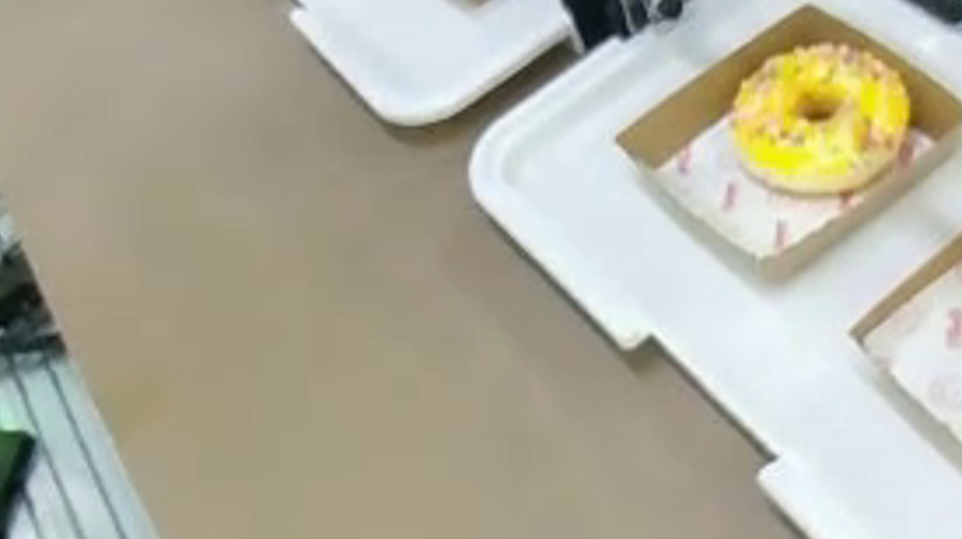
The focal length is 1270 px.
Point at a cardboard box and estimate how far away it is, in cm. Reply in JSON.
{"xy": [767, 229], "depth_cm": 62.7}
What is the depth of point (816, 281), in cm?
60.4
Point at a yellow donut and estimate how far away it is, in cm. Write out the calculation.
Pixel: (823, 113)
Edge pixels: (732, 119), (907, 119)
Span in pixels = 907 - 732 = 175 px
Actual span ~ 9.1 cm
Distance = focal length * actual span / span in pixels = 1270 * 9.1 / 175 = 66.0 cm
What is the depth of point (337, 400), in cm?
67.0
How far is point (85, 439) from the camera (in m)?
0.92
